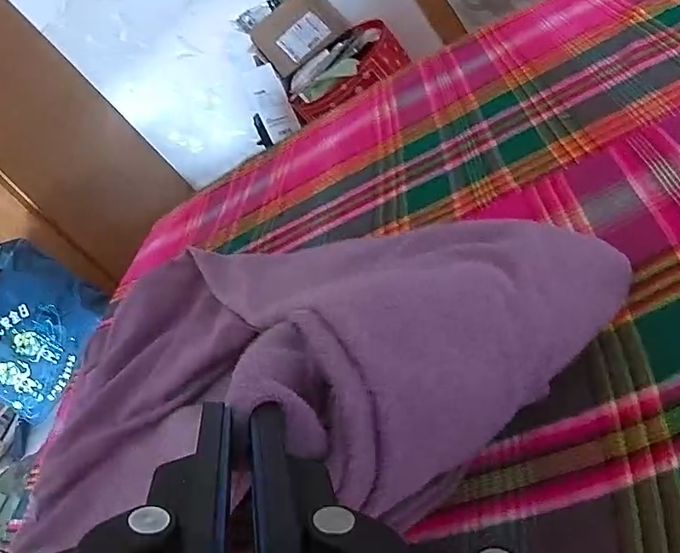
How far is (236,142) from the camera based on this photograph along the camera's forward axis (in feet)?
5.135

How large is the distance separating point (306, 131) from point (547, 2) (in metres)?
0.333

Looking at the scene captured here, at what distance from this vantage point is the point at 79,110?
4.385 feet

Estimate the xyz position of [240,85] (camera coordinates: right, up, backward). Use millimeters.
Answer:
(-275, 558, -1433)

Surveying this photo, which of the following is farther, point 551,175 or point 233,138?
point 233,138

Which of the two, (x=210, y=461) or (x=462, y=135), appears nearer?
(x=210, y=461)

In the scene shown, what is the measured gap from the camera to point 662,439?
0.174 metres

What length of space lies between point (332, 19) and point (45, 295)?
37.51 inches

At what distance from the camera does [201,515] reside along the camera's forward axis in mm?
83

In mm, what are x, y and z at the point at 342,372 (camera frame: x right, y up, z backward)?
(1, -26, -142)

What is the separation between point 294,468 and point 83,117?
1.525 m

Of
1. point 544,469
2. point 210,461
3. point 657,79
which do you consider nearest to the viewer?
point 210,461

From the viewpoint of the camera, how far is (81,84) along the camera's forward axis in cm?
138.0

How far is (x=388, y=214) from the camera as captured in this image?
15.61 inches

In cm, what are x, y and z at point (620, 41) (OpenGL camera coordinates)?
(24.6, 19.2, -36.3)

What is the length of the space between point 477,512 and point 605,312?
0.099 meters

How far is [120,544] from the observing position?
2.73 inches

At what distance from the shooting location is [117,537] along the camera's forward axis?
7.1 cm

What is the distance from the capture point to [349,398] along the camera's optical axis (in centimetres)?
13.9

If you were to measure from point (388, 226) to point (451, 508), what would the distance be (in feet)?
0.734

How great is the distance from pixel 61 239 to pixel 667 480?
1.260 metres

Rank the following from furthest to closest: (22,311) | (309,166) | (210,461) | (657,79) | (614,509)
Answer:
1. (22,311)
2. (309,166)
3. (657,79)
4. (614,509)
5. (210,461)
